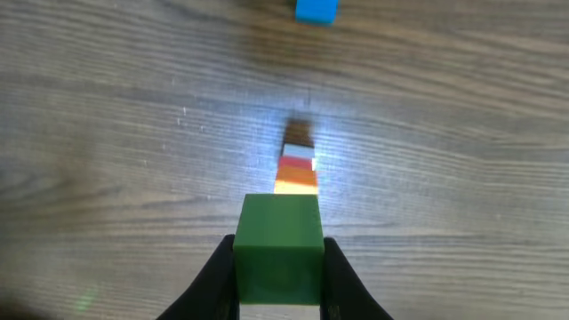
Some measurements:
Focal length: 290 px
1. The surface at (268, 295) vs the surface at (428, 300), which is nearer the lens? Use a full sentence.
Between the surface at (428, 300) and the surface at (268, 295), the nearer to the camera turns out to be the surface at (268, 295).
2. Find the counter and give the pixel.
(356, 133)
